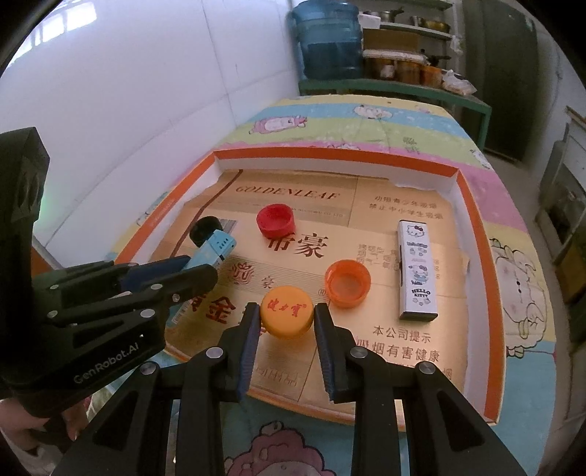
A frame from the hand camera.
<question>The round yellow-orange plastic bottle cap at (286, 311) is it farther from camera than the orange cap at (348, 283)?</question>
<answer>No</answer>
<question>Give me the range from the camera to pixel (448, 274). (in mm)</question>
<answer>Roughly 138 mm</answer>
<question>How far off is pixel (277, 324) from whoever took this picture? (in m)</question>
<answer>Roughly 0.111 m</answer>
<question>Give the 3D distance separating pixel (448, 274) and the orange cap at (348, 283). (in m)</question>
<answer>Roughly 0.081 m</answer>
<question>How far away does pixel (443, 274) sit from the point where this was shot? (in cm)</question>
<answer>Roughly 13.9 cm</answer>
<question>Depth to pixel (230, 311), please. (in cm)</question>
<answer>Roughly 15.3 cm</answer>
